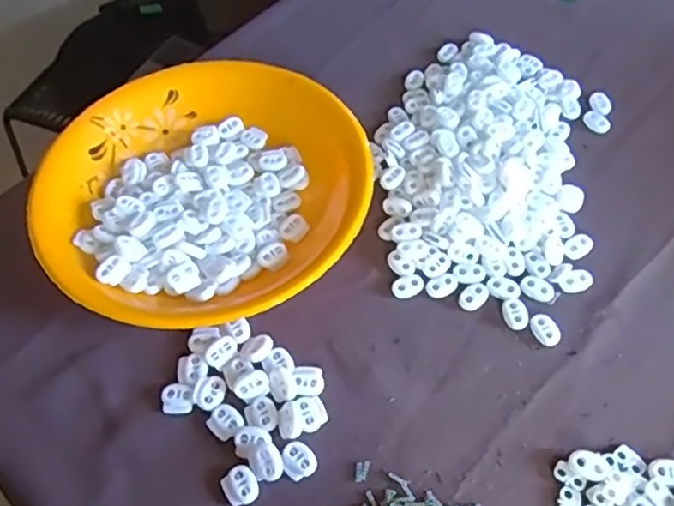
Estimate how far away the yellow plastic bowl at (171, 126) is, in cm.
47.6
